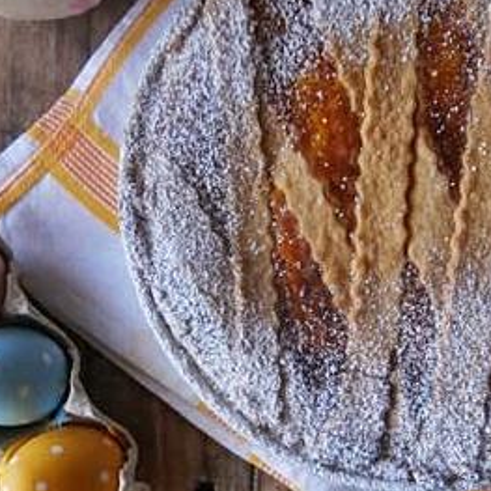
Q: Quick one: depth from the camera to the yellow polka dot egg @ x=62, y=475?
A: 37.5 inches.
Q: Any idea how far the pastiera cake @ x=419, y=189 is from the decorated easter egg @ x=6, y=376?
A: 7.8 inches.
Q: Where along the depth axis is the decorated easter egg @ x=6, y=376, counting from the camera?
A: 37.3 inches.
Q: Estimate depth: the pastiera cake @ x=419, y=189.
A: 36.6 inches.
